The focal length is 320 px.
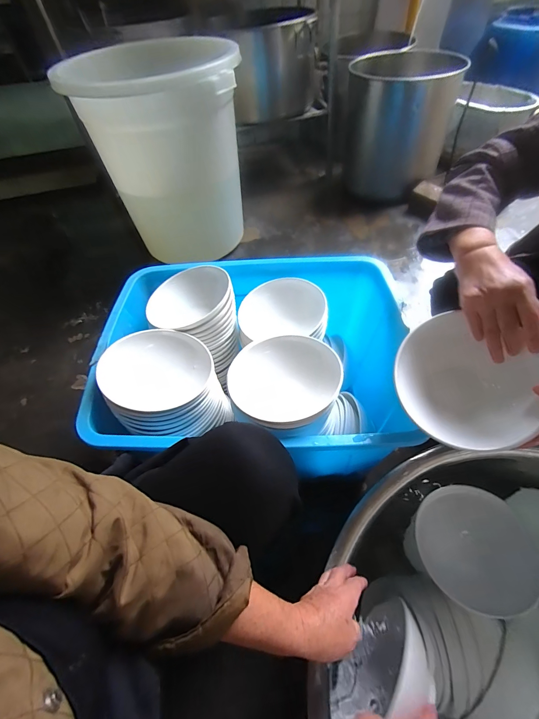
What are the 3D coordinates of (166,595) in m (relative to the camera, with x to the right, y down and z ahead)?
(-0.092, 0.213, 0.284)

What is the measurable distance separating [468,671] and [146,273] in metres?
0.903

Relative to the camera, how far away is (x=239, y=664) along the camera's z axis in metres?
0.604

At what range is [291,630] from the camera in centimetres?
32.7

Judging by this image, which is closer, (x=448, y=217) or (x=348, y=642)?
(x=348, y=642)

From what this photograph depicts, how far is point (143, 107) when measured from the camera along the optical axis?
35.00 inches

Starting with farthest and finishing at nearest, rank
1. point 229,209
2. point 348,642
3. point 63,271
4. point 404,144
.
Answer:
point 63,271 → point 404,144 → point 229,209 → point 348,642

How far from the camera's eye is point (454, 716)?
428mm

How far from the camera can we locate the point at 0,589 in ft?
0.650

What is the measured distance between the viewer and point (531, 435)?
38.0 cm

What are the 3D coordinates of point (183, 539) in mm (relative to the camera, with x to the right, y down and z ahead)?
(-82, 173, 305)

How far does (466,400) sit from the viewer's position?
1.497ft

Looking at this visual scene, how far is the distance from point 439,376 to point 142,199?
1072mm

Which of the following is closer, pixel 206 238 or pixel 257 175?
pixel 206 238

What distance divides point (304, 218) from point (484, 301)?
1161 millimetres

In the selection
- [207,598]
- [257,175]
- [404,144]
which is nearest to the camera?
[207,598]

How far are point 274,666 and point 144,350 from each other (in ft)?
2.080

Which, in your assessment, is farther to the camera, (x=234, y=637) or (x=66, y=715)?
(x=234, y=637)

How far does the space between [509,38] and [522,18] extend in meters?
0.081

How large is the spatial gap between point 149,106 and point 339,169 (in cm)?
105.3

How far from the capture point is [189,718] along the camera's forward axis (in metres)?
0.556

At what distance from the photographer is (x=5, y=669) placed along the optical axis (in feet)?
0.510

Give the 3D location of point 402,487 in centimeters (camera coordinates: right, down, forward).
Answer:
(24.4, 23.6, 57.9)
